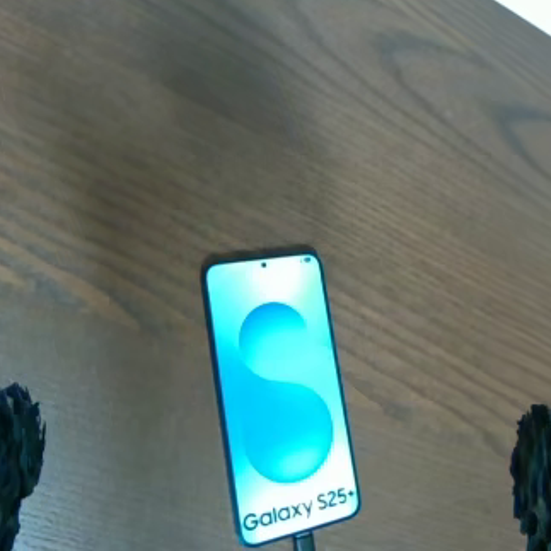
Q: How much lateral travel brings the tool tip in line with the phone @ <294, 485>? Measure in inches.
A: Right: 0.4 inches.
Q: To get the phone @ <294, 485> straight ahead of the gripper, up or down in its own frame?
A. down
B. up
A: A
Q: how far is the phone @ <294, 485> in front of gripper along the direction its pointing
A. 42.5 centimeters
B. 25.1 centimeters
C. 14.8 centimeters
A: C
